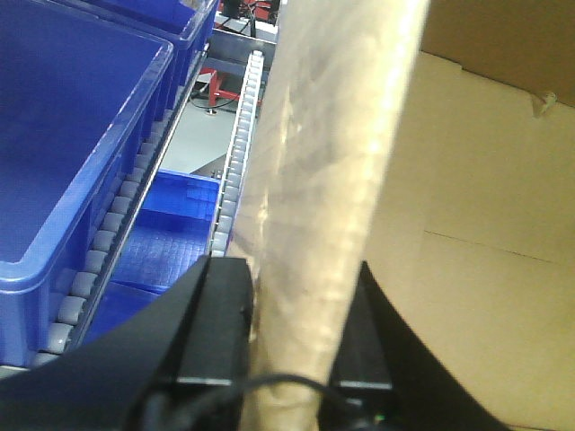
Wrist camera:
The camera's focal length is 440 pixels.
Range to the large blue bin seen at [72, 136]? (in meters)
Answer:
0.688m
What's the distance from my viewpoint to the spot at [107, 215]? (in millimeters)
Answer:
579mm
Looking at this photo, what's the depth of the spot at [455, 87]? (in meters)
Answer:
0.338m
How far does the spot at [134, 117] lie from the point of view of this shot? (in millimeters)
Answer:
481mm
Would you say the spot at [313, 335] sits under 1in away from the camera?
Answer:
No
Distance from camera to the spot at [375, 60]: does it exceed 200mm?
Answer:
No
